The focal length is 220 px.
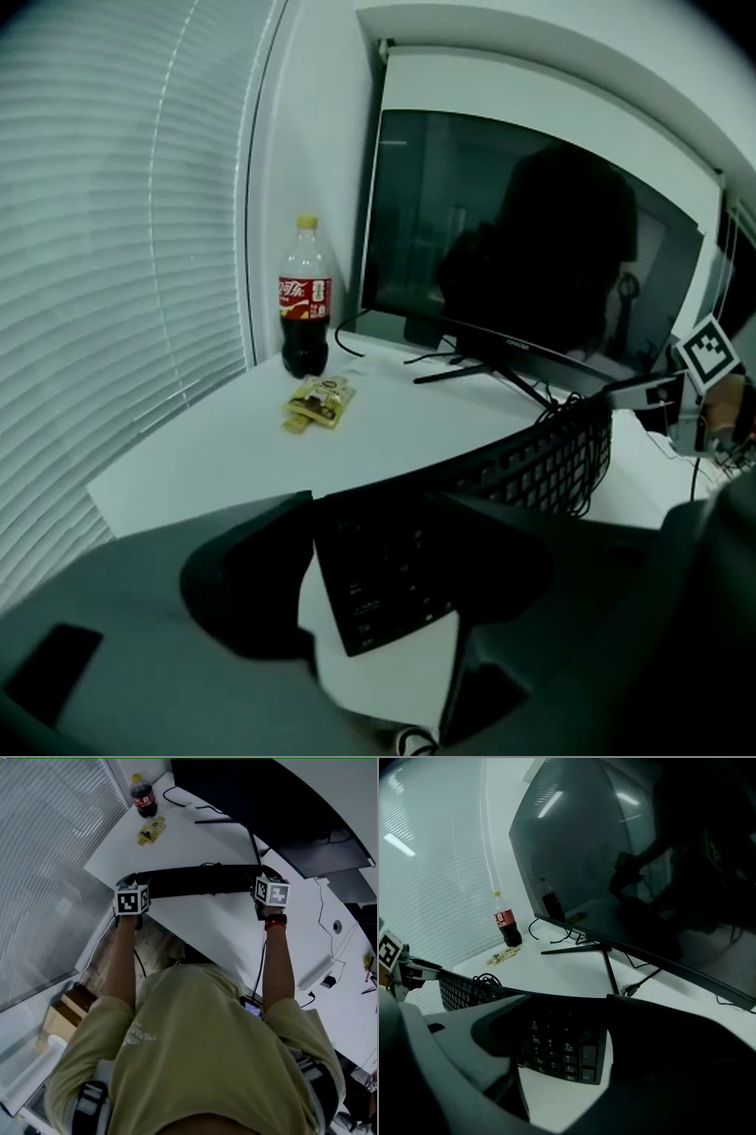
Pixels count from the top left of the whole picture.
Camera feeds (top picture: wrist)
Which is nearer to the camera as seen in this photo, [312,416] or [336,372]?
[312,416]

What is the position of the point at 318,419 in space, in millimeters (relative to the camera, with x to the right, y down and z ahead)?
(-78, 53, 283)

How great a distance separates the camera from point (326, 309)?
13.07 inches

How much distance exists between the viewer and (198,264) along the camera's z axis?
26.8 cm

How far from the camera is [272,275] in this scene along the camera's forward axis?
15.37 inches

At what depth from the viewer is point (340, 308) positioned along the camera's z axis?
73.1 centimetres

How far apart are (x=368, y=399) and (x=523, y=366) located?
0.409 meters

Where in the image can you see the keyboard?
[531,466]

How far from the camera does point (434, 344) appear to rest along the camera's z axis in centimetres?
53.3

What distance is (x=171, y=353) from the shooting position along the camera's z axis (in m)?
0.265

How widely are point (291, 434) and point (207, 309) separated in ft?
0.865

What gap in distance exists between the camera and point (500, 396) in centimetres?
41.4

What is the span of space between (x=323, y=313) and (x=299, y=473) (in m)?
0.229

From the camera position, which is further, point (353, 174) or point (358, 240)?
point (358, 240)

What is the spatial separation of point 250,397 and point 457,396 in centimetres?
35.1

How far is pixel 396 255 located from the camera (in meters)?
0.369

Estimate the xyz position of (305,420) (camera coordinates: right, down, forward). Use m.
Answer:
(-0.094, 0.055, 0.281)

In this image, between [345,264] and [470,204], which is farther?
[345,264]
